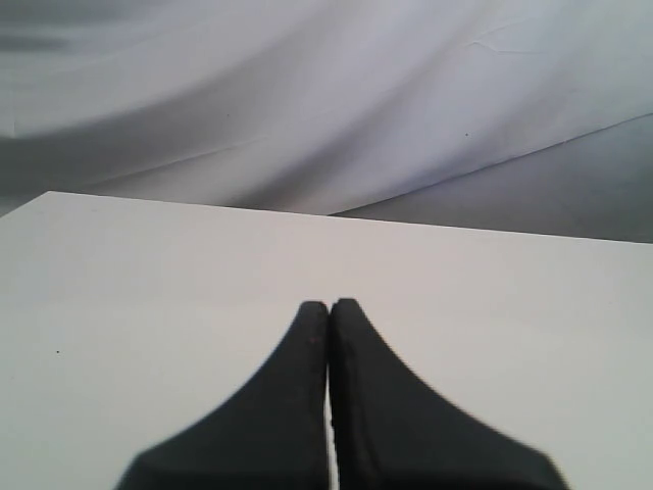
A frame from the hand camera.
> distance from the spot at [391, 403] to the spot at [54, 98] in inches?
about 40.5 in
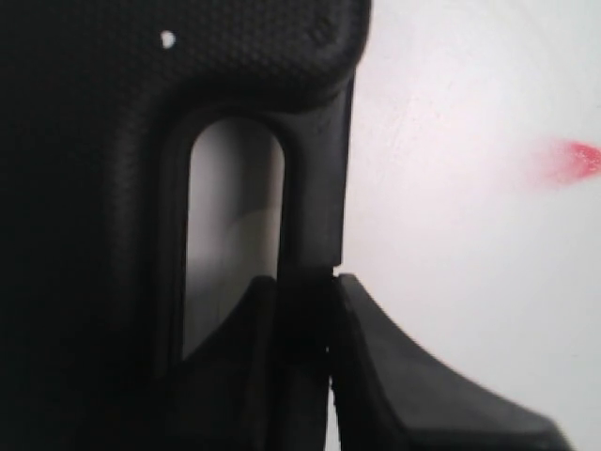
> distance from the spot at [424, 317] to the spot at [449, 208] in inches?
about 1.5 in
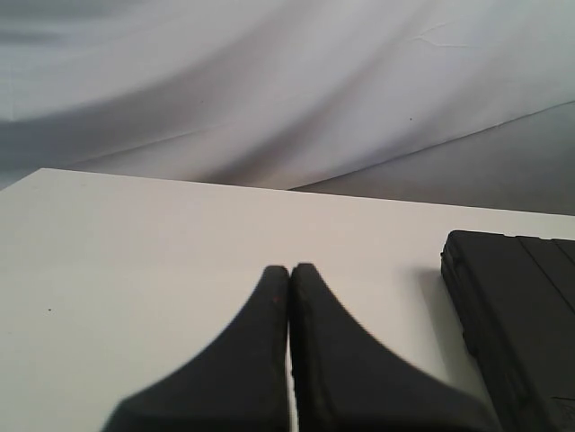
> distance from the spot at [99, 106] to the spot at [516, 59] in inches?
about 32.2 in
